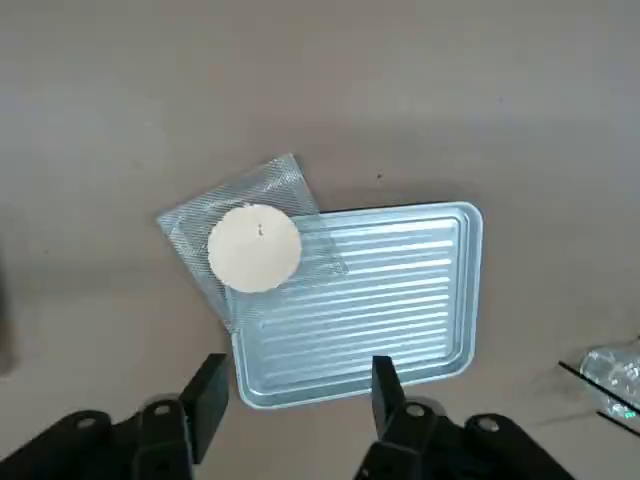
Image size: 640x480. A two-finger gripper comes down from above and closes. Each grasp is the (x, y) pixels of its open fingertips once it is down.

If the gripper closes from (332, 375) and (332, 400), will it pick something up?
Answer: Yes

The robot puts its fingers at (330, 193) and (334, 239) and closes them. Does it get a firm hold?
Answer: Yes

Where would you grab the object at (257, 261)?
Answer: [[351, 197], [351, 228]]

